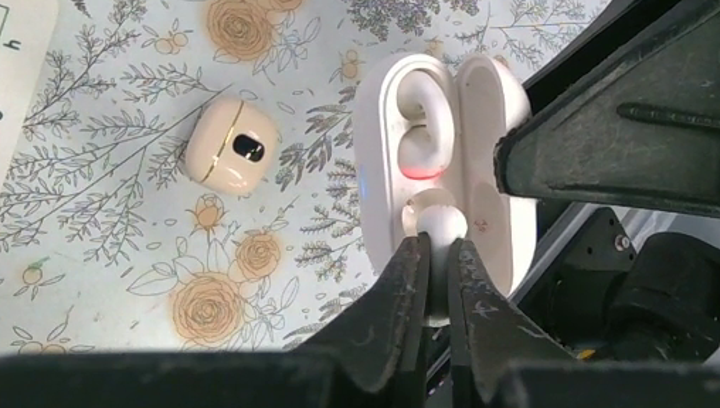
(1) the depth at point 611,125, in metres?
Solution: 0.144 m
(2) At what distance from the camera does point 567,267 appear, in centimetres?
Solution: 48.6 cm
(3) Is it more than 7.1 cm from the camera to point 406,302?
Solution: Yes
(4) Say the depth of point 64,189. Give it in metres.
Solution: 0.338 m
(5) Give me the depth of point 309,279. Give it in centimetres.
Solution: 39.7 cm
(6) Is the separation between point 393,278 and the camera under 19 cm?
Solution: Yes
